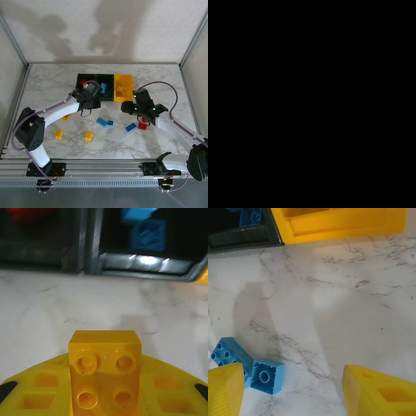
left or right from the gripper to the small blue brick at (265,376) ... Left.
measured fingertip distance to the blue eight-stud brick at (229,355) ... 0.176 m.
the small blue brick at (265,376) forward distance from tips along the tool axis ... 0.101 m.
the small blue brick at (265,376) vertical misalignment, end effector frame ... Down: 0.107 m.
